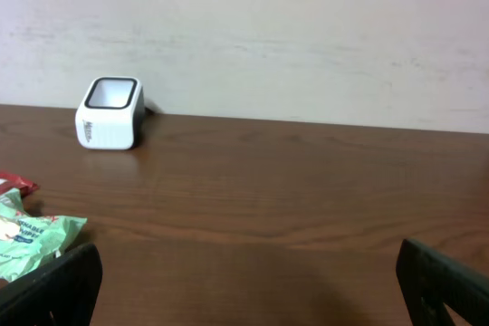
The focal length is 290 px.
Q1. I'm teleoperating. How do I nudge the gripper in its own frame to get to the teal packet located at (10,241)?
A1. It's 8.2in left, 3.9in down and 5.1in forward.

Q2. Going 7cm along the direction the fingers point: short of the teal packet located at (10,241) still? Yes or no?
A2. yes

